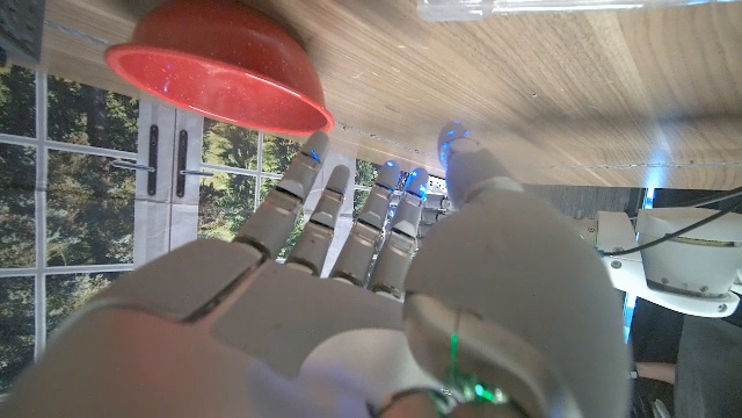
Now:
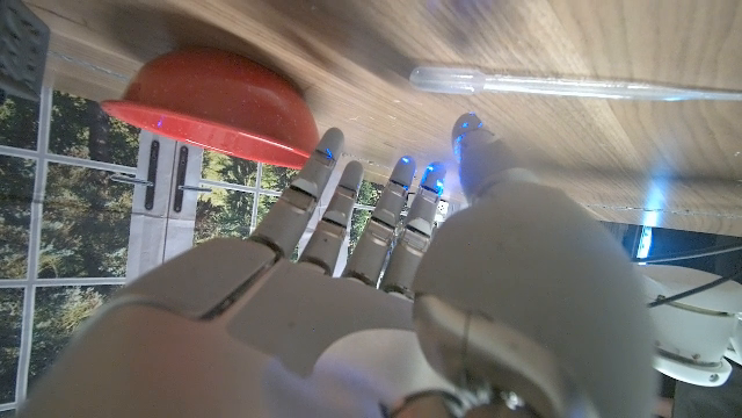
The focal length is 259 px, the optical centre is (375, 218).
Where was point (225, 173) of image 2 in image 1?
[226, 157]
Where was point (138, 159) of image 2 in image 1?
[138, 144]
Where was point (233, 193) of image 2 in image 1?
[235, 177]
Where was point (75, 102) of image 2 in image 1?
[71, 87]
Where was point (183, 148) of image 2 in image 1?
[182, 131]
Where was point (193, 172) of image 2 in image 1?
[193, 156]
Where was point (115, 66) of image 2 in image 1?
[110, 33]
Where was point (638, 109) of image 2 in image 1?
[649, 26]
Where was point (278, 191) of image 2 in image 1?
[279, 173]
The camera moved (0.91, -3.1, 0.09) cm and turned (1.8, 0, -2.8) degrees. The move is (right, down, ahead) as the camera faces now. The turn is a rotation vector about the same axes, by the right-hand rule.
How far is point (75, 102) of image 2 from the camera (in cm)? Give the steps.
Same point in image 1: (71, 87)
Lens distortion: small, but non-square pixels can throw off triangulation
Depth ≈ 43.8 cm
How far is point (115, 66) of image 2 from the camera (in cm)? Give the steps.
Same point in image 1: (110, 33)
Lens distortion: small, but non-square pixels can throw off triangulation
Depth ≈ 25.5 cm
